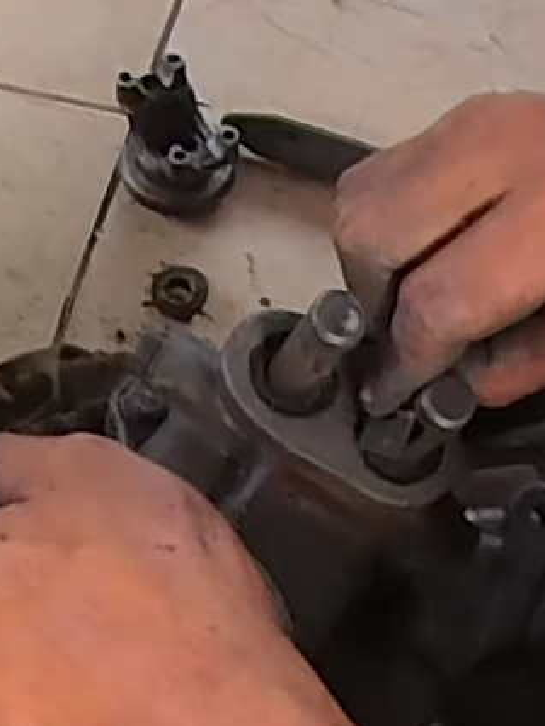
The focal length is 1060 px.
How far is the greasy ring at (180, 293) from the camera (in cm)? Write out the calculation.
Endpoints: (149, 292), (209, 292)
True size: about 4.0 cm
Size in the image = 209 - 149 = 60 px
Depth = focal length * true size / size in the image = 1060 * 4.0 / 60 = 70.7 cm
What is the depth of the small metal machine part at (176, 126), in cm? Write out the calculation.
Endpoints: (174, 52), (174, 215)
True size: about 11.1 cm
Size in the image = 215 - 52 = 163 px
Depth = focal length * true size / size in the image = 1060 * 11.1 / 163 = 72.2 cm
